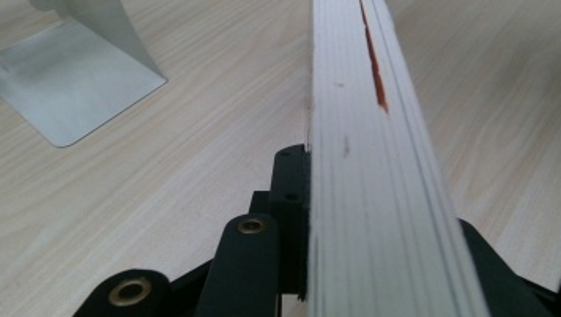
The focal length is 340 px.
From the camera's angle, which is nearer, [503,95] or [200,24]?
[503,95]

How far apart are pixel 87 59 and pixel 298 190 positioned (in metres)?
0.254

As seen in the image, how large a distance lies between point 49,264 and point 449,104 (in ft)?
0.843

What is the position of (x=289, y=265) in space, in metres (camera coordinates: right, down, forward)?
(0.002, 0.026, 0.082)

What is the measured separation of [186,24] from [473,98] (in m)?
0.240

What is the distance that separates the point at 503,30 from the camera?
28.1cm

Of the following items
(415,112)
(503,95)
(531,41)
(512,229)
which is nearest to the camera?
(415,112)

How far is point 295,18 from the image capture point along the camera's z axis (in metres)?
0.303

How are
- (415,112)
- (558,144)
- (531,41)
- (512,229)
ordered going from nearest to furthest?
(415,112)
(512,229)
(558,144)
(531,41)

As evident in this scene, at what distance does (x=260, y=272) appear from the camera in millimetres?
66

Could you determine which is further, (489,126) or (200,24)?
(200,24)

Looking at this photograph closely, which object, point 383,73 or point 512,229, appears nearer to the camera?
point 383,73

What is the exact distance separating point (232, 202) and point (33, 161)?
128 millimetres

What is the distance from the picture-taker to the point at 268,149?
216 millimetres

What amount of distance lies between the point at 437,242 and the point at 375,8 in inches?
3.64

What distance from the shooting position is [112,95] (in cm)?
25.0

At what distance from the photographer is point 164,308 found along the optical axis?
2.57 inches

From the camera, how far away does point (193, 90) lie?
0.824 feet

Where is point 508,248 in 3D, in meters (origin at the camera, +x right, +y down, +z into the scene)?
(0.119, 0.047, 0.171)

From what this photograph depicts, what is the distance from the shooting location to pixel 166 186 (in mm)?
202

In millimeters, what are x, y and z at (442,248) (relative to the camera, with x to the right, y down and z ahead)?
(30, 17, 61)

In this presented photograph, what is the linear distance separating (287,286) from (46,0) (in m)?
0.333

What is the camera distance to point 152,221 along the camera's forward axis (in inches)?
7.46
